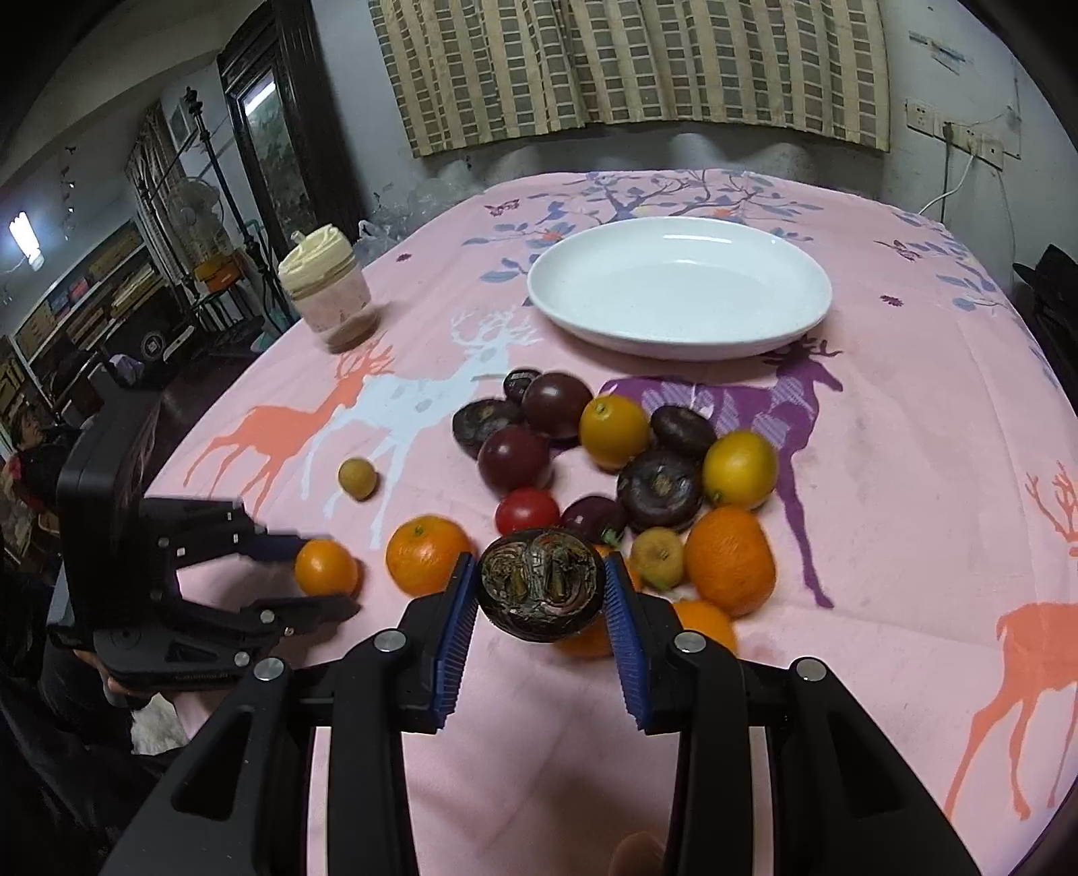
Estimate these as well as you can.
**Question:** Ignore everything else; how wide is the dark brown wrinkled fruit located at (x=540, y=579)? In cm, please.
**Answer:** 3.3 cm

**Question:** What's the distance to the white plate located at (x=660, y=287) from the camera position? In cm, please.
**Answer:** 33.4 cm

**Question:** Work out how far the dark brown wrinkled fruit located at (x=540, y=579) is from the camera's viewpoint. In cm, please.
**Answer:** 10.3 cm

